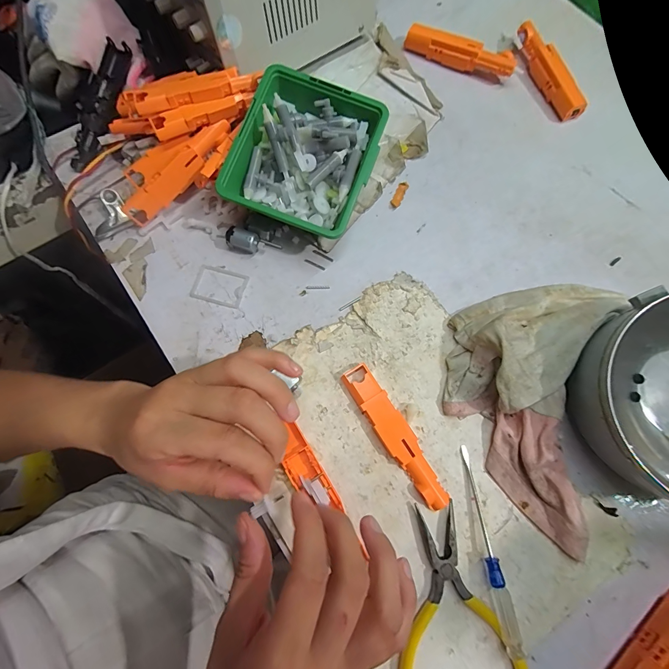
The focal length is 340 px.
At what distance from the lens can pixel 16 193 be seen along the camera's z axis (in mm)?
337

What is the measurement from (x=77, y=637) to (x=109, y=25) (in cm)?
50.0

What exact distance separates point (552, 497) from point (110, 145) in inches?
18.40

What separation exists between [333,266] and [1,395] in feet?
0.88

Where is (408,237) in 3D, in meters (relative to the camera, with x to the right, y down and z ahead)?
(0.070, -0.092, 0.316)

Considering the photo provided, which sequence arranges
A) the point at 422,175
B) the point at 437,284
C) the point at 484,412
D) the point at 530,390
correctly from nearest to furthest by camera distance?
the point at 530,390, the point at 484,412, the point at 437,284, the point at 422,175

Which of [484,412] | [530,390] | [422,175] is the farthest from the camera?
[422,175]

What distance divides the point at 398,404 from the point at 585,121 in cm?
35.3

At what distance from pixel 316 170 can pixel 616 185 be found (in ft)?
0.96

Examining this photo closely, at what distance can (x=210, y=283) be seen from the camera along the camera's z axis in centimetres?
29.7

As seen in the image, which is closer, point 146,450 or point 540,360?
point 146,450

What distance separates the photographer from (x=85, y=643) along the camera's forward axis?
23.4 centimetres

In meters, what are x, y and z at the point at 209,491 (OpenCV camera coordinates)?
(-0.066, 0.083, 0.178)

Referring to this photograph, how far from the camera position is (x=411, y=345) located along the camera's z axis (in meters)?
0.28

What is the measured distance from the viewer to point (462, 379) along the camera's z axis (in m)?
0.27

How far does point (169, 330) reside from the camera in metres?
0.28

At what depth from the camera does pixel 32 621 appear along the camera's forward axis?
0.23 metres

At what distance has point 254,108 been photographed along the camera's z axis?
27.4 cm

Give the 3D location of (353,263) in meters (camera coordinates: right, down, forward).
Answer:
(0.017, -0.065, 0.305)

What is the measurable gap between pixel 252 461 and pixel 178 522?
0.23m

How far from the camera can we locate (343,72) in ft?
1.19

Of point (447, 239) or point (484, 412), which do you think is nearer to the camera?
point (484, 412)

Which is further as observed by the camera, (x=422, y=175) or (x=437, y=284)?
(x=422, y=175)
